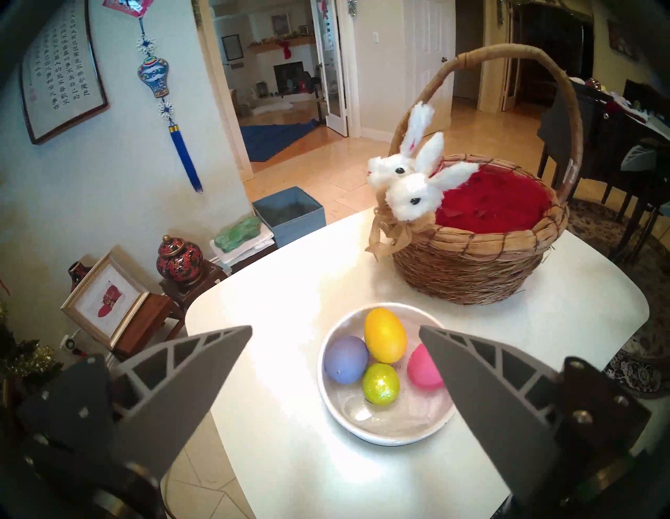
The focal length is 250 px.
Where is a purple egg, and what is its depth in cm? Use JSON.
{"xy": [345, 359], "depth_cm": 23.0}
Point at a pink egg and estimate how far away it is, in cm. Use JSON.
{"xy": [422, 372], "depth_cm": 22.5}
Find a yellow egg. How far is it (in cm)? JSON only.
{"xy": [385, 332], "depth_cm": 23.9}
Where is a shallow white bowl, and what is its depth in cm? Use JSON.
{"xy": [417, 413], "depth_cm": 22.1}
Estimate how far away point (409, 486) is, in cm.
19.3
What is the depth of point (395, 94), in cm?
269.9
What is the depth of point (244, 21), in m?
3.782
